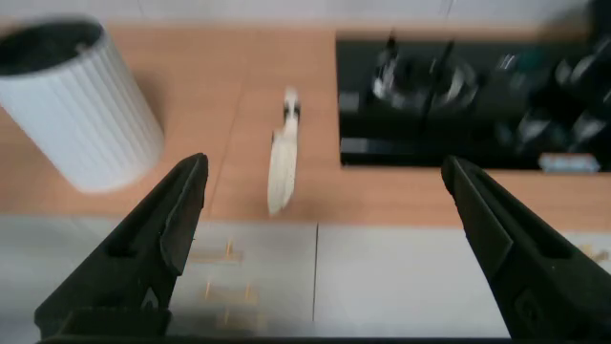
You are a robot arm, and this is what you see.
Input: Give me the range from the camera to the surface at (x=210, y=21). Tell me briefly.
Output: The z-distance from the camera to the surface at (x=210, y=21) is 78.1 centimetres.
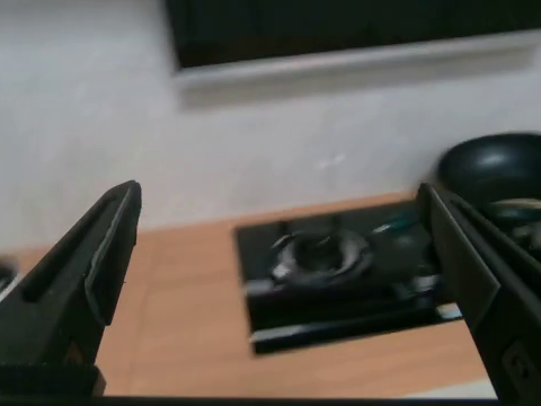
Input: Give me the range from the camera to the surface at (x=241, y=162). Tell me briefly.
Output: The z-distance from the camera to the surface at (x=241, y=162) is 93.9 centimetres.
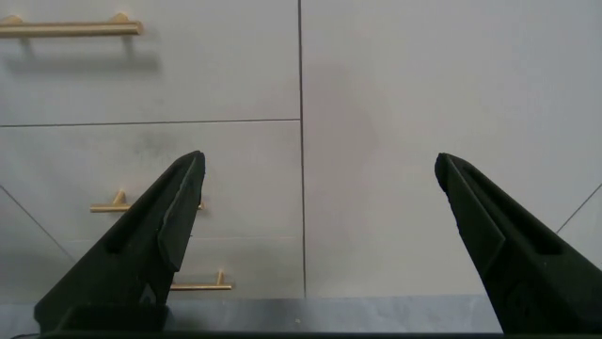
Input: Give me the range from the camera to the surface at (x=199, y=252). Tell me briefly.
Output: The z-distance from the camera to the surface at (x=199, y=252) is 53.4 centimetres.
